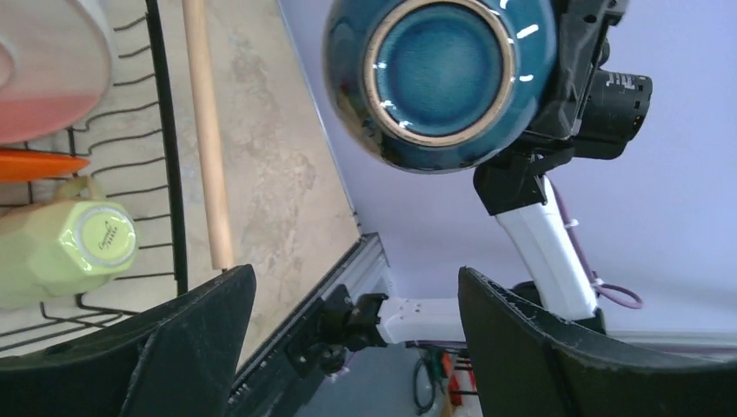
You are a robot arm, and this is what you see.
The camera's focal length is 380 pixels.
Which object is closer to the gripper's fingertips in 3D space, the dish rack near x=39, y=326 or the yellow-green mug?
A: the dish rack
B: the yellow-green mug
B
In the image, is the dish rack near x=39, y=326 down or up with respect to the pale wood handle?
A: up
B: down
B
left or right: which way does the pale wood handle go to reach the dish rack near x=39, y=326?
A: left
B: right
A
